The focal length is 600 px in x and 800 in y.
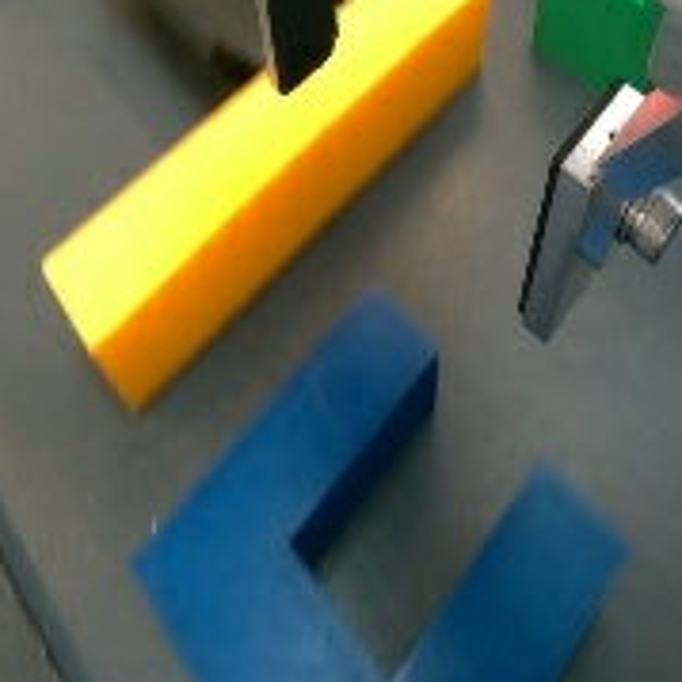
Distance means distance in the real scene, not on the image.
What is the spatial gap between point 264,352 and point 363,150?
76 millimetres

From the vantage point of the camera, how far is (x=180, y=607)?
170 mm

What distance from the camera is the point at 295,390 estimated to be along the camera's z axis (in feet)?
0.63

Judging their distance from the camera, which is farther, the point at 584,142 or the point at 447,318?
the point at 447,318

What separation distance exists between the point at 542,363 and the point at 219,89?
0.18 meters

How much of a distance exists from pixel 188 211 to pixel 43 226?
96 mm

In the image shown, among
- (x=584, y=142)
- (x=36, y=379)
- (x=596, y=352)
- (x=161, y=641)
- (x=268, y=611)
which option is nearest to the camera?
(x=584, y=142)

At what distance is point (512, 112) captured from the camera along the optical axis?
26.8 cm

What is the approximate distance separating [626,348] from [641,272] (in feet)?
0.09

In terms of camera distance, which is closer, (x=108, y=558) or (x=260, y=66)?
(x=108, y=558)

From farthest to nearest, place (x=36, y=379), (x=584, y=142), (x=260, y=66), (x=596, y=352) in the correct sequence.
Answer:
(x=260, y=66), (x=36, y=379), (x=596, y=352), (x=584, y=142)

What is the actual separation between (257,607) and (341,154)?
0.13 m

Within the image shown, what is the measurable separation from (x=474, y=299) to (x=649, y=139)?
0.14 m

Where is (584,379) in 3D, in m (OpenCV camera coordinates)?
(0.090, 0.011, 0.214)

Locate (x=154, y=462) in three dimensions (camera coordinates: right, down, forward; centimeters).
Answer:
(-6.7, 3.3, 22.1)

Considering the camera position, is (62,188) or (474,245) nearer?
(474,245)

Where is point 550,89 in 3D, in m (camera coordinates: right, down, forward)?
(0.100, -0.090, 0.272)

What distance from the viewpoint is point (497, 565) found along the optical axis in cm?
16.4

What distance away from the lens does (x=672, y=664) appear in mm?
176

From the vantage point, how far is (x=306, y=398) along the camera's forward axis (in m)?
0.19

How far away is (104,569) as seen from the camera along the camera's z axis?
0.21 m

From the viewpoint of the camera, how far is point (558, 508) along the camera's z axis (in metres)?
0.17

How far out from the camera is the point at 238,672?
0.530 ft
